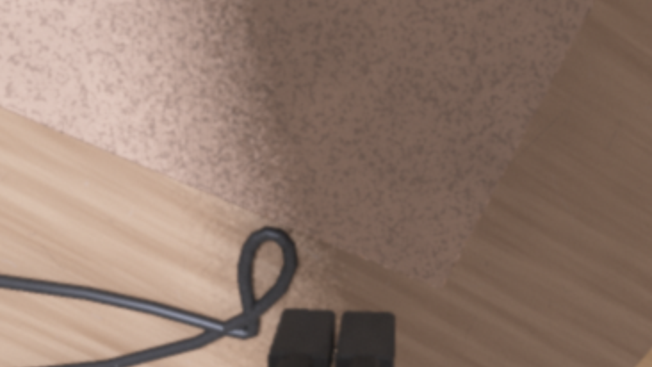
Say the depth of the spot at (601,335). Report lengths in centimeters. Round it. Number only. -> 25
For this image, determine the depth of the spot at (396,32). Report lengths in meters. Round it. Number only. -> 0.18
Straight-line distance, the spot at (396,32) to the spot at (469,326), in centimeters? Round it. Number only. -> 13
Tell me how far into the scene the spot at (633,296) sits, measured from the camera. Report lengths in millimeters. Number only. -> 244
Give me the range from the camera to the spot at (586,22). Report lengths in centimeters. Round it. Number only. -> 22
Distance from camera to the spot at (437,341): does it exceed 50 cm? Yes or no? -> No
